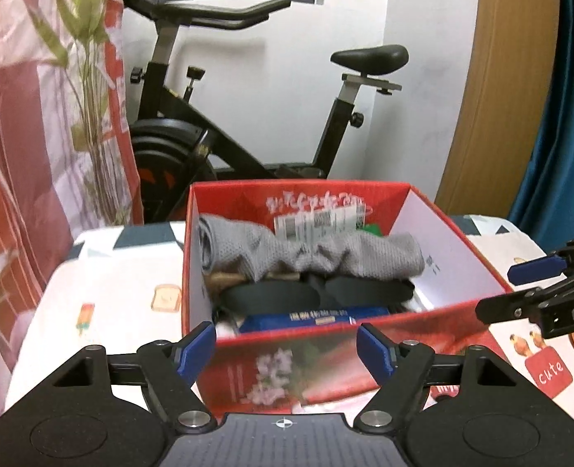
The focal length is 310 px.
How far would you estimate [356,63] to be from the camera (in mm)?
812

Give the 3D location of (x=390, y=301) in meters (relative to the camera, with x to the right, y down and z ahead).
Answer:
(0.115, 0.074, 0.325)

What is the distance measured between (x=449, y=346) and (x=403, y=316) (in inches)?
4.30

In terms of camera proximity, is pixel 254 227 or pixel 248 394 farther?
pixel 254 227

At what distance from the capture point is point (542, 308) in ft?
0.414

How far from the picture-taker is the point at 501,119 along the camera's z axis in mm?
657

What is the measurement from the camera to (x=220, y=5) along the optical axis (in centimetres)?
90.4

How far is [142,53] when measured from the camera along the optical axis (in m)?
0.887

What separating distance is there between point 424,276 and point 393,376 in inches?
13.16

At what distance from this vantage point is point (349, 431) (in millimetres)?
53

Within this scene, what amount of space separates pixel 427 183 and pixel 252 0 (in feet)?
3.011

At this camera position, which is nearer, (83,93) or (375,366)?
(375,366)

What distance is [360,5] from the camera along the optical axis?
3.109 ft

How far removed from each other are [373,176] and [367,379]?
3.695 feet

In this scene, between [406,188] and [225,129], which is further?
[225,129]

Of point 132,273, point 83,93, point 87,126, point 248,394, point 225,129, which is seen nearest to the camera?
point 248,394

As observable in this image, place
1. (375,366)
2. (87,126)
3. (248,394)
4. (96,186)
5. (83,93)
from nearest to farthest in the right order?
(375,366)
(248,394)
(83,93)
(87,126)
(96,186)

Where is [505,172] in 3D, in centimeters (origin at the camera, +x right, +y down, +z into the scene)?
(67.3, -20.0, 76.6)

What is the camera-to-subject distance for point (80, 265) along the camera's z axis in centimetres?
40.2

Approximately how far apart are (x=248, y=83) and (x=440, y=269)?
1.000m

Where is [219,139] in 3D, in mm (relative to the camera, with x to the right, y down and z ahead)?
(-207, -291, 907)

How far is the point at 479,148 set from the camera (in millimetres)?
704

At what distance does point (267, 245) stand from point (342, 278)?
0.318 feet
